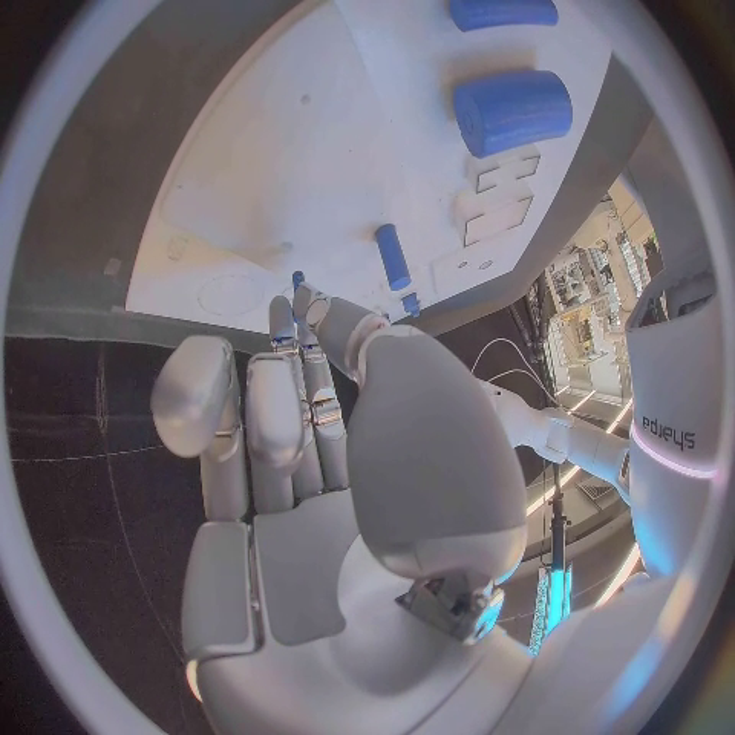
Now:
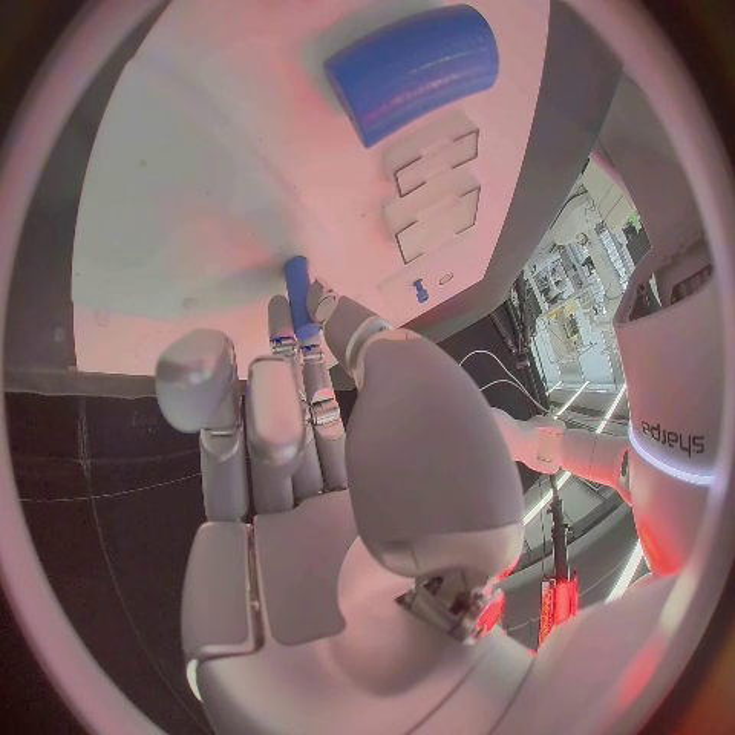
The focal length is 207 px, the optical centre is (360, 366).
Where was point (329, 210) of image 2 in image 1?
[422, 191]
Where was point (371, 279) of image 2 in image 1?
[429, 255]
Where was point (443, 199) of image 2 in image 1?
[504, 201]
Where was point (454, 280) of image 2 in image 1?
[490, 268]
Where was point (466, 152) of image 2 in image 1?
[528, 169]
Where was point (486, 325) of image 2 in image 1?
[505, 315]
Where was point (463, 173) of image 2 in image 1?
[522, 184]
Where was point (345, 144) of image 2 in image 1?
[449, 144]
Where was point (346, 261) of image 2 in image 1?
[417, 235]
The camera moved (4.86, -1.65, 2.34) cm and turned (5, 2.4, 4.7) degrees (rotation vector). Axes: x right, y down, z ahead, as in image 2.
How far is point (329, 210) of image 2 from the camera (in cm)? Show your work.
In image 1: (422, 191)
Lens distortion: too large to triangulate
Estimated depth ≈ 10.9 cm
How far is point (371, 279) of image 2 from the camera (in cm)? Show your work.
In image 1: (429, 255)
Lens distortion: too large to triangulate
Estimated depth ≈ 19.4 cm
